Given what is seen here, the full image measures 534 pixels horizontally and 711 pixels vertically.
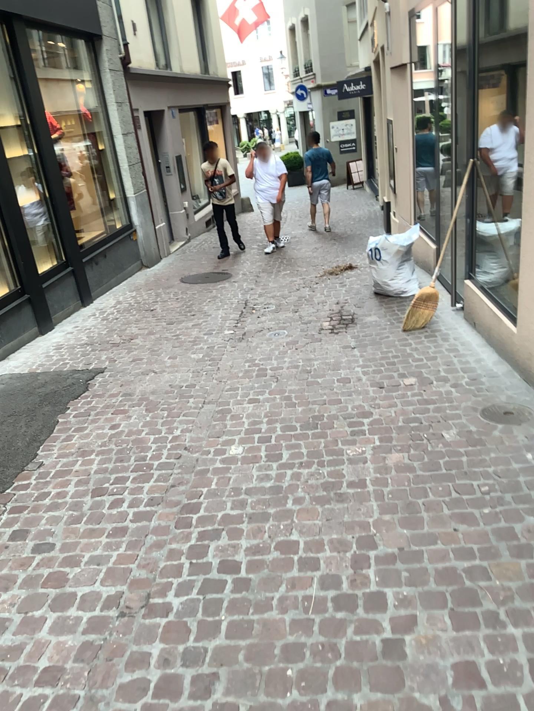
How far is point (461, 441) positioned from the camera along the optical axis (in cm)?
305

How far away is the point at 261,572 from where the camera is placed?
229 cm

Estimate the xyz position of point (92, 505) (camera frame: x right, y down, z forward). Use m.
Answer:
(-0.85, 0.78, 2.90)

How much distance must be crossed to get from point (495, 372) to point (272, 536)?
6.86ft

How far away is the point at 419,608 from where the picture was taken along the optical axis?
2.02m

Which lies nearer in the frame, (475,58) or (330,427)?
(330,427)

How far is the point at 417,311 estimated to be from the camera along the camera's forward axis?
4793mm

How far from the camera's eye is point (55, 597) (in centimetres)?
230

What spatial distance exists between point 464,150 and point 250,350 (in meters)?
2.24

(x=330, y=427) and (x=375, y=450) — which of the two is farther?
(x=330, y=427)

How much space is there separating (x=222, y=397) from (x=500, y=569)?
2.23 m

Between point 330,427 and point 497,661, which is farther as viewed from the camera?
point 330,427

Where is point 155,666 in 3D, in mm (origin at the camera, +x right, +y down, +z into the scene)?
(-361, 1047, 1936)

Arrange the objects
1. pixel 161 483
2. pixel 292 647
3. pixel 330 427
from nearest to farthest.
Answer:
pixel 292 647 < pixel 161 483 < pixel 330 427

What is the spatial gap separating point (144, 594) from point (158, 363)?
2.65 metres

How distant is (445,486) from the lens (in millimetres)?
2684

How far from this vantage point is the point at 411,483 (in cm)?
274

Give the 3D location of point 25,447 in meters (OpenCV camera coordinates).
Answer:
(-1.46, 0.61, 3.59)

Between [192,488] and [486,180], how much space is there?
10.5 ft

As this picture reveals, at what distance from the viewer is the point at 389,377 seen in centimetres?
397

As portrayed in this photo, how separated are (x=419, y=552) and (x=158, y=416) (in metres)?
2.03

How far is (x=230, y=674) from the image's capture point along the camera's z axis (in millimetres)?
1864

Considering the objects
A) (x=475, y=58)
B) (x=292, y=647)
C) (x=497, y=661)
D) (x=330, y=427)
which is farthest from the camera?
(x=475, y=58)
